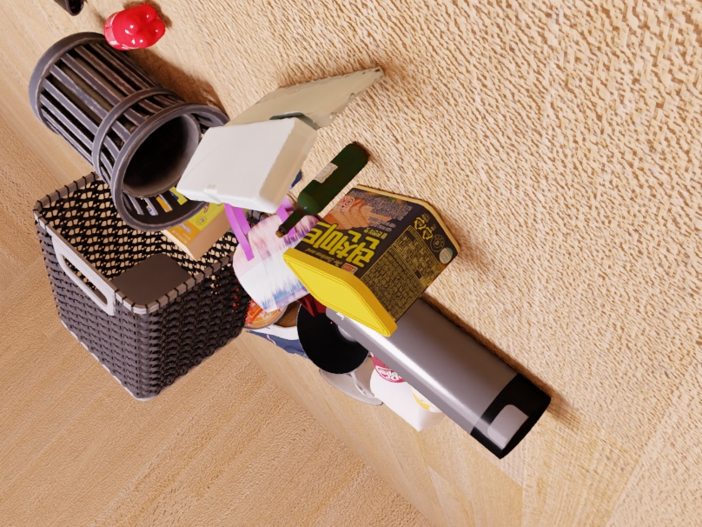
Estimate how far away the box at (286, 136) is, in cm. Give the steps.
Edge pixels: (178, 190), (381, 71)
Physical size parallel to the image plane ≈ 18.4 cm
Size in pixels = √((381 - 178)² + (190 - 71)²) = 235 px
Focal length ≈ 800 px
Depth = focal length × physical size / size in pixels = 800 × 18.4 / 235 = 62.6 cm
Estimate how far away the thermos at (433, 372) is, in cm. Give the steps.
Edge pixels: (328, 312), (506, 455)
Physical size parallel to the image plane ≈ 24.6 cm
Size in pixels = √((506 - 328)² + (455 - 312)²) = 228 px
Depth = focal length × physical size / size in pixels = 800 × 24.6 / 228 = 86.3 cm
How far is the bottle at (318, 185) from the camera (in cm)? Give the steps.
Edge pixels: (364, 147), (278, 235)
Physical size parallel to the image plane ≈ 10.5 cm
Size in pixels = √((364 - 278)² + (235 - 147)²) = 123 px
Depth = focal length × physical size / size in pixels = 800 × 10.5 / 123 = 68.3 cm
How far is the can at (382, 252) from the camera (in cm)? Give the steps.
Edge pixels: (416, 198), (327, 307)
Physical size parallel to the image plane ≈ 12.7 cm
Size in pixels = √((416 - 327)² + (307 - 198)²) = 141 px
Depth = focal length × physical size / size in pixels = 800 × 12.7 / 141 = 72.1 cm
